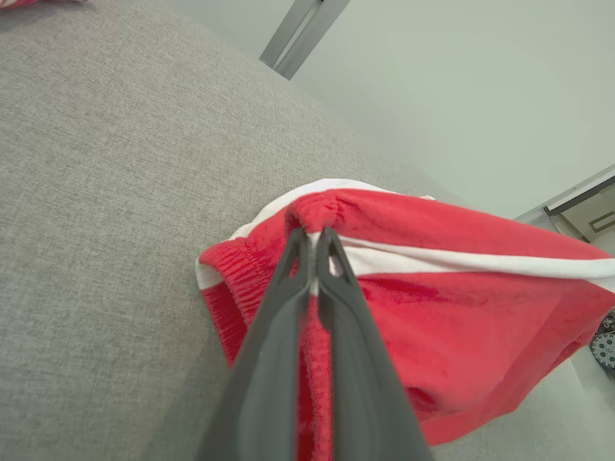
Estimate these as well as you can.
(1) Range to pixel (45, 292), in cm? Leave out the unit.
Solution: 11.8
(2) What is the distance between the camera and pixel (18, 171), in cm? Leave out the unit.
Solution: 13.0
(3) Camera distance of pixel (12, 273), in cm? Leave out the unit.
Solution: 11.4
